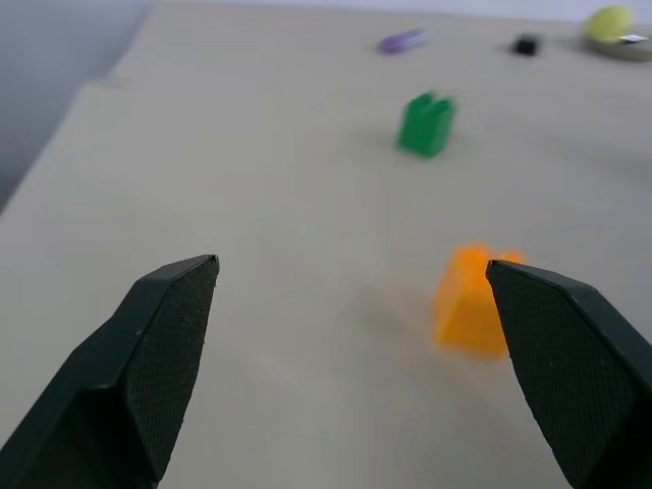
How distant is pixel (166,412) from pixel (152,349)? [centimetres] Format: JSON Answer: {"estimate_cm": 1.3}
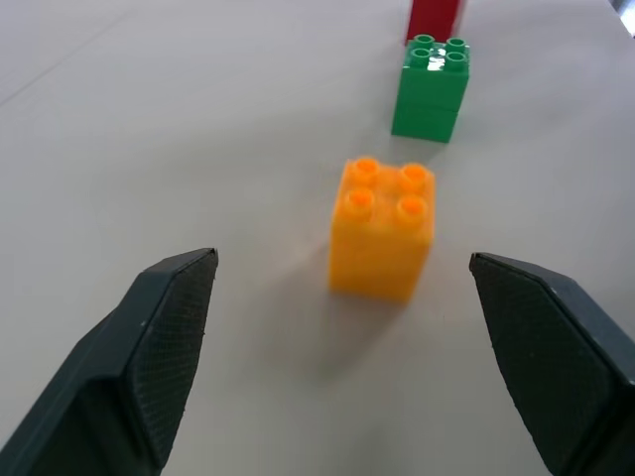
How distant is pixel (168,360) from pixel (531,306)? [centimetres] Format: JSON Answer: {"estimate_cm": 6.9}
